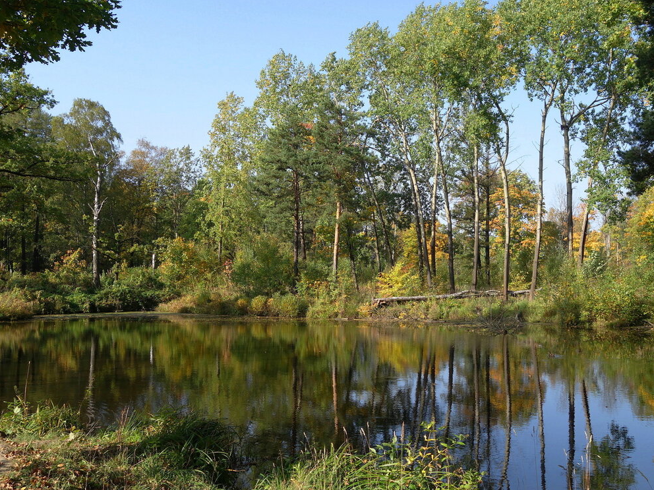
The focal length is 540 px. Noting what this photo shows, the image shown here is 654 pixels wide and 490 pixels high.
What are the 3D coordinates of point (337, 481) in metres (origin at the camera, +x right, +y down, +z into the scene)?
(0.11, 2.39, 5.48)

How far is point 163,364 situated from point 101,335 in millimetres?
8681

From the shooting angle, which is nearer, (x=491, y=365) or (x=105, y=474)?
(x=105, y=474)

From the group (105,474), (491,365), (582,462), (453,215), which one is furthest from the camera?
(453,215)

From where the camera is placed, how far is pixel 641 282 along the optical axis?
70.4 ft

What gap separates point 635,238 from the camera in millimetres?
37982

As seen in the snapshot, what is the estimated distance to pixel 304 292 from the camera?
33070 mm

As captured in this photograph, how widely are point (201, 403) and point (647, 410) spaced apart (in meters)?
8.13

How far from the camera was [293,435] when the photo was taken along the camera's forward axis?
827cm

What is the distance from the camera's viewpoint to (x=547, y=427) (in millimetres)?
8808

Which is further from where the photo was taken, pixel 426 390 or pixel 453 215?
pixel 453 215

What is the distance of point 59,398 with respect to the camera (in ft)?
34.4

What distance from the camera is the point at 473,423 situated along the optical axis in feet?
29.5

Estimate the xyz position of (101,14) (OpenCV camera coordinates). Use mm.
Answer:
(-2423, -2486, 5909)

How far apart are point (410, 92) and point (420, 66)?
2528 mm

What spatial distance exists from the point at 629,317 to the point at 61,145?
3477 centimetres

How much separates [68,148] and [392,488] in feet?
143

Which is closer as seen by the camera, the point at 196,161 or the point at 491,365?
the point at 491,365

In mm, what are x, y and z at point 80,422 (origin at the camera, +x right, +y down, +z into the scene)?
(-3671, 2645, 8223)

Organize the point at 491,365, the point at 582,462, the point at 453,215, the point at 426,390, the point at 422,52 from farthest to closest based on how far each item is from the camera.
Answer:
1. the point at 453,215
2. the point at 422,52
3. the point at 491,365
4. the point at 426,390
5. the point at 582,462

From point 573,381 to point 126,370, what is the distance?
10.9 m

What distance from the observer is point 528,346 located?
1751 centimetres

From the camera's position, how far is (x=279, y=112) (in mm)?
39587
